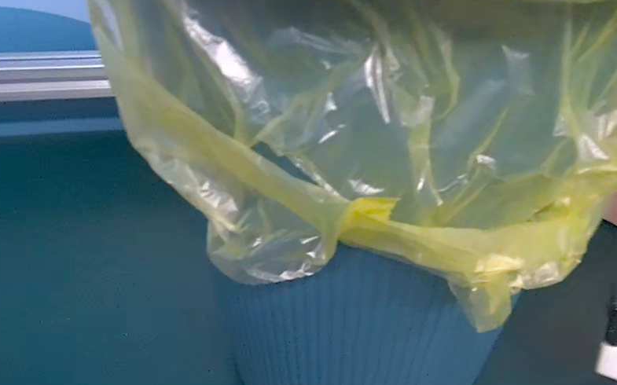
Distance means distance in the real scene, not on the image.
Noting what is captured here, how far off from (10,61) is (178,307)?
26.5 centimetres

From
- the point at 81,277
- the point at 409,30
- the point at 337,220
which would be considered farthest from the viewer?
the point at 81,277

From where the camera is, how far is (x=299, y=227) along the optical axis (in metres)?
0.188

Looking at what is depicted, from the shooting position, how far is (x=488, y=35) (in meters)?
0.153

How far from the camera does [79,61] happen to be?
534 millimetres

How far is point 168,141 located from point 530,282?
145 millimetres

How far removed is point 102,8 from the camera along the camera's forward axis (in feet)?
0.691

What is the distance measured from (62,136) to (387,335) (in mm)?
464

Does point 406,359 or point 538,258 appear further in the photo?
point 406,359

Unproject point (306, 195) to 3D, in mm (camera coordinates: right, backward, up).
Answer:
(0, -173, -3)

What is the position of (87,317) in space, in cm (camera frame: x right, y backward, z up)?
(-16.7, -41.8, -9.3)

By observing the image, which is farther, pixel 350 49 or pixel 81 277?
pixel 81 277

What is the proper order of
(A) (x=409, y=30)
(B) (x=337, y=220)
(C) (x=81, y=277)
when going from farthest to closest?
(C) (x=81, y=277) > (B) (x=337, y=220) > (A) (x=409, y=30)

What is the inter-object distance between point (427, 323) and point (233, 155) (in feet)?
0.417

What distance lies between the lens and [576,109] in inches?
6.55

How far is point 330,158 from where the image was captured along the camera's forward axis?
17.1 cm

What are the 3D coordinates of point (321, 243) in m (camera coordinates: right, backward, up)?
(0.005, -0.188, -0.018)

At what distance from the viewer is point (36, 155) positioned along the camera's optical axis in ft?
1.876

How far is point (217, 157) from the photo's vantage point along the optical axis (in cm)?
19.5

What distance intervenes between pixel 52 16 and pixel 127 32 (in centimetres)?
39.5

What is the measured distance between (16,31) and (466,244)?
51.5 centimetres

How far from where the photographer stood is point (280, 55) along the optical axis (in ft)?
0.560

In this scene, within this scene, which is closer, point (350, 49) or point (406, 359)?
point (350, 49)
